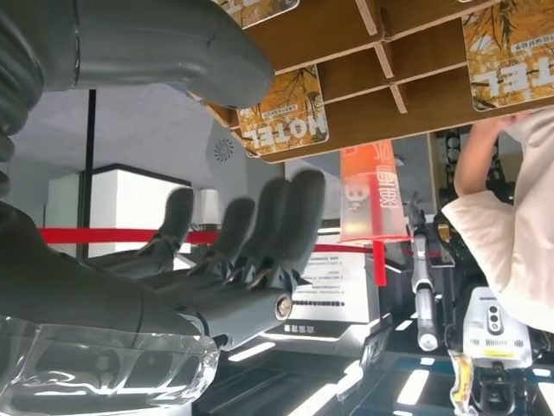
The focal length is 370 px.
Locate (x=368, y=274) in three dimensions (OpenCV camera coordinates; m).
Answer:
(1.381, 1.006, 5.696)

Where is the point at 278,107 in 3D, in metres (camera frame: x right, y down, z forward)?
(0.001, -0.057, 0.212)

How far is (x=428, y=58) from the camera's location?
17.9cm

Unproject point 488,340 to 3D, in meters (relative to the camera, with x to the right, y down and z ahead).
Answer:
(0.993, 0.621, 1.770)

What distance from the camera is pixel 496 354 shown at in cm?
175.3

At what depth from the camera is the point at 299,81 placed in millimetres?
203

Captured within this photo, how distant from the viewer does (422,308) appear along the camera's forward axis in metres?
1.950

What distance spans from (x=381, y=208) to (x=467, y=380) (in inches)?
67.62

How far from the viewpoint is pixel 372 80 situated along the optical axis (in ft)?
0.625

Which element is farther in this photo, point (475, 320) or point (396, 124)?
point (475, 320)

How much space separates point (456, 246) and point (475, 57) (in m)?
2.082

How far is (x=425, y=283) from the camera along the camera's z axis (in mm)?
1972

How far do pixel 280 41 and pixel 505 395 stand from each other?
7.129 ft

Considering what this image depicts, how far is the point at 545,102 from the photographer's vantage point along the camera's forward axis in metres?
0.167

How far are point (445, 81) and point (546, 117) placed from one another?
81.4 cm

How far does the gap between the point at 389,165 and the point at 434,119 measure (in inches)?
10.89

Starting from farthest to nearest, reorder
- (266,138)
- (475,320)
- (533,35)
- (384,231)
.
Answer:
(475,320), (384,231), (266,138), (533,35)

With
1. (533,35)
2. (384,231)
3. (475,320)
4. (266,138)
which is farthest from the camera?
(475,320)

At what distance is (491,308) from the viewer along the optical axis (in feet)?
5.893

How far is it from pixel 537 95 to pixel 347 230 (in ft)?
1.052

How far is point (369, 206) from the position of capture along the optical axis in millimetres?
466

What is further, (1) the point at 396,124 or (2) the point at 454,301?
(2) the point at 454,301
